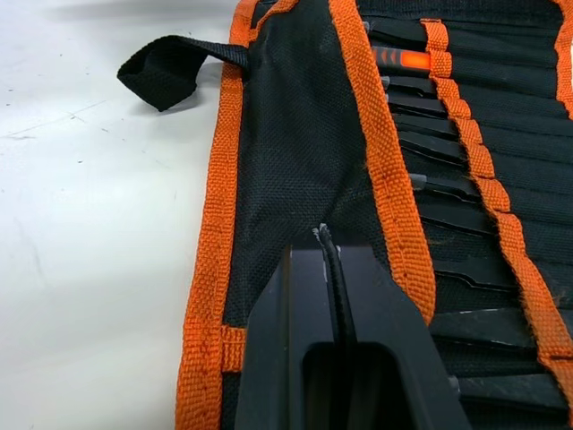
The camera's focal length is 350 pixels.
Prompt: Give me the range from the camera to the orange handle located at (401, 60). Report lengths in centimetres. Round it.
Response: Close to 15cm.

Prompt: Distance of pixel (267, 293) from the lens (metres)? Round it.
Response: Around 0.07m.

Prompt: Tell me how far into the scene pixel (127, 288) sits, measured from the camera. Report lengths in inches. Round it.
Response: About 4in.

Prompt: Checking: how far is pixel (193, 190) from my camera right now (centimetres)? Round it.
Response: It's 12cm away.

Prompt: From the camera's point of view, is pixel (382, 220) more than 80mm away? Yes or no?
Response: Yes

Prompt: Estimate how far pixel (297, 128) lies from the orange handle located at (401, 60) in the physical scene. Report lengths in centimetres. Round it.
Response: I'd say 6cm.

